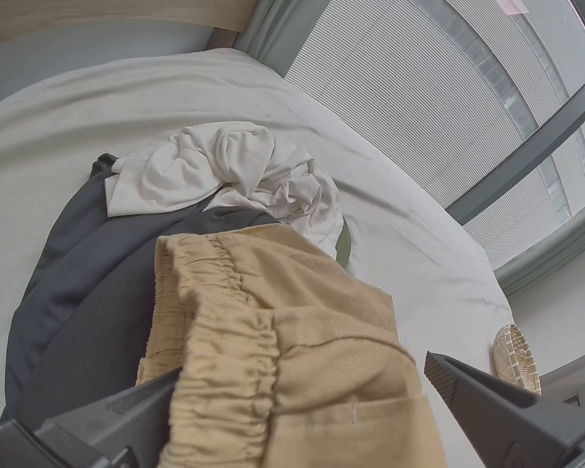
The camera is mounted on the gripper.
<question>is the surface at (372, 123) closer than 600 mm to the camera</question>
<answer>No.</answer>
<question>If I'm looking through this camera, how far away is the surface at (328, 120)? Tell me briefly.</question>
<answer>It's about 789 mm away.</answer>
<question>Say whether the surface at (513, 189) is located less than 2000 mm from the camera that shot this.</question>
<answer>Yes.</answer>
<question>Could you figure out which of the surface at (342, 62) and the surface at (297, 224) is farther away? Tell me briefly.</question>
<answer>That's the surface at (342, 62).</answer>
